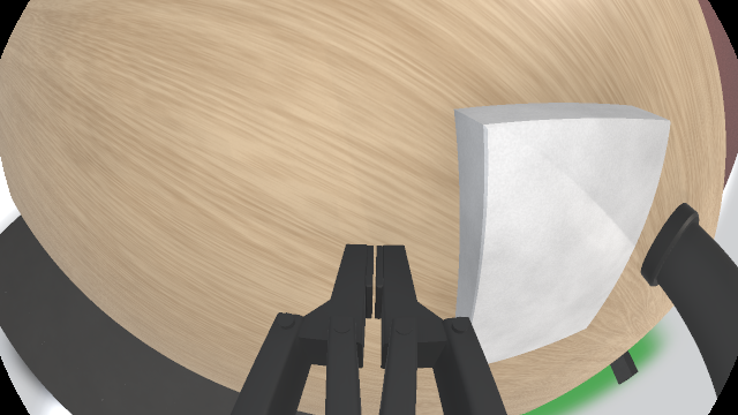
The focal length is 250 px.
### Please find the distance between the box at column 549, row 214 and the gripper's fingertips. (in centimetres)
Something like 6.7 cm.

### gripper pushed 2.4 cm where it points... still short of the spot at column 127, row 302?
No

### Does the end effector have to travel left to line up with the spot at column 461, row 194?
No

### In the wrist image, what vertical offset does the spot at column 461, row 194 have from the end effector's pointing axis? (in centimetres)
Target offset 2.5 cm up.

